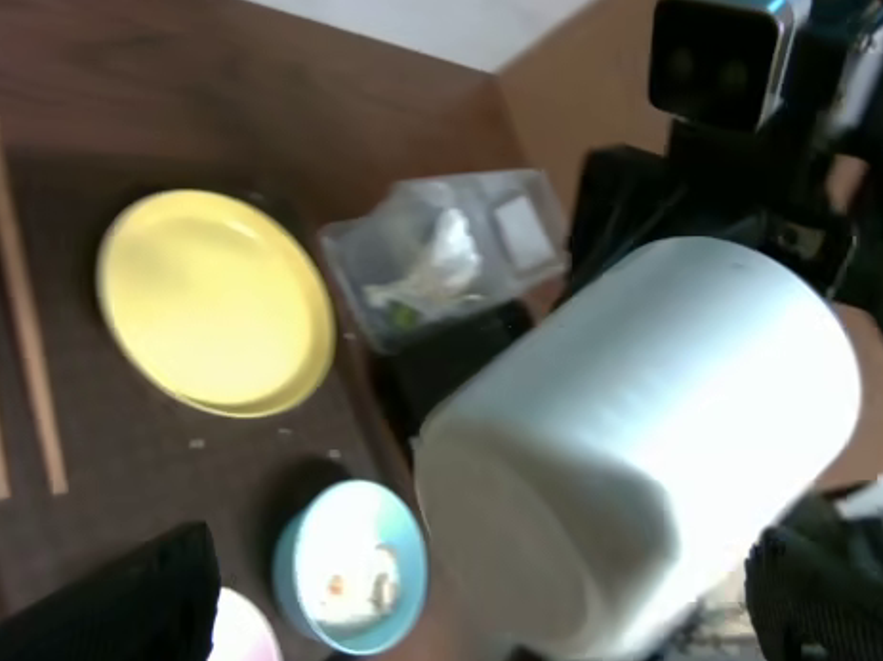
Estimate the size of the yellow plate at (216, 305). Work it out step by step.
Actual size ≈ 18.7 cm
Edge pixels: (123, 211), (306, 395)
Size in the image = √((306 − 123)² + (395 − 211)²) = 260 px
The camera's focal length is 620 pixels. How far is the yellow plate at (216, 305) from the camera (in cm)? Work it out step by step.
Depth = focal length × actual size / size in the image = 620 × 18.7 / 260 = 44.6 cm
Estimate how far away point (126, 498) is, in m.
0.386
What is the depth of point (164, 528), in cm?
39.7
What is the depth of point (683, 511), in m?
0.107
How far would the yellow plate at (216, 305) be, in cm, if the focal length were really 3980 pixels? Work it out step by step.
Depth = focal length × actual size / size in the image = 3980 × 18.7 / 260 = 286.3 cm
